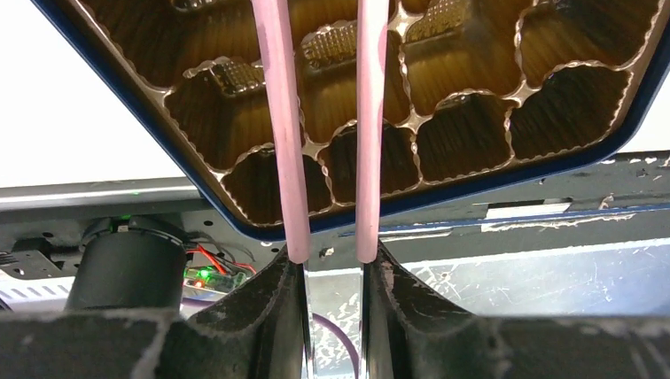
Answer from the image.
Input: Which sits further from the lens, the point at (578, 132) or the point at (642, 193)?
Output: the point at (642, 193)
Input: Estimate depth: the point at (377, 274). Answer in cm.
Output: 9.9cm
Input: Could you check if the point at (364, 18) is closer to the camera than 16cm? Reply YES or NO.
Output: YES
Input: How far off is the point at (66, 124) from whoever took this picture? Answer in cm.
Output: 19.4cm
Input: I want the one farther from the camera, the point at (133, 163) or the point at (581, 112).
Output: the point at (133, 163)
